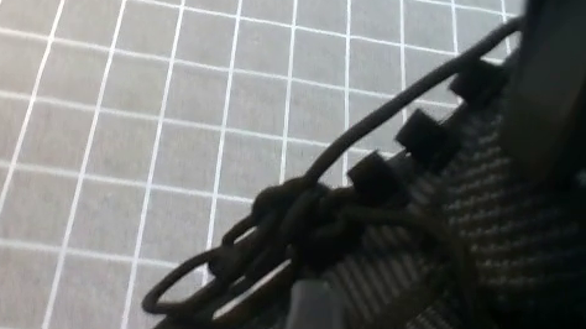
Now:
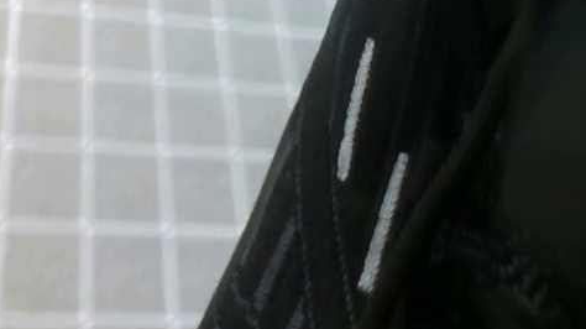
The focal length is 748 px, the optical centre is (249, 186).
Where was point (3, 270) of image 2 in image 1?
[148, 220]
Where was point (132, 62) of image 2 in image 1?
[266, 66]
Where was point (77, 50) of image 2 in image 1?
[222, 53]
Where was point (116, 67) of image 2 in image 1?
[252, 69]
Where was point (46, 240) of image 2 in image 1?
[183, 202]
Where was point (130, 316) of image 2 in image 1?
hidden
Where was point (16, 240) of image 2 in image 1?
[161, 199]
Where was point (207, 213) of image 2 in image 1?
hidden
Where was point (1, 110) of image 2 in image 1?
[158, 97]
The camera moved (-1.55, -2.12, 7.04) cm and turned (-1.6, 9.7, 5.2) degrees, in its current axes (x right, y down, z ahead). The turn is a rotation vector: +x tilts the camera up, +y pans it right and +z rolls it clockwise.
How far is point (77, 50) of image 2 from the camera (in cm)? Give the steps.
Match in image 1: (222, 53)
Lens distortion: small
Without the rotation = (222, 53) rotated by (1.6, -9.7, -5.2) degrees = (79, 37)
Shift in y = 37 - 50 = -13 px
Pixels from centre = 37 - 186 = -149 px
Depth = (focal length * move down - pixels from centre * move ahead) / shift = (748 * (-2.12) - (-149) * 7.04) / (-13) = (-1585.76 - (-1048.96)) / (-13) = -536.8 / (-13) = 41.3 cm
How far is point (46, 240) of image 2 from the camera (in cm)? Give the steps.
Match in image 1: (183, 202)
Lens distortion: small
Without the rotation = (183, 202) rotated by (1.6, -9.7, -5.2) degrees = (53, 193)
Shift in y = 193 - 240 = -47 px
Pixels from centre = 193 - 186 = 7 px
Depth = (focal length * move down - pixels from centre * move ahead) / shift = (748 * (-2.12) - 7 * 7.04) / (-47) = (-1585.76 - 49.28) / (-47) = -1635.04 / (-47) = 34.8 cm
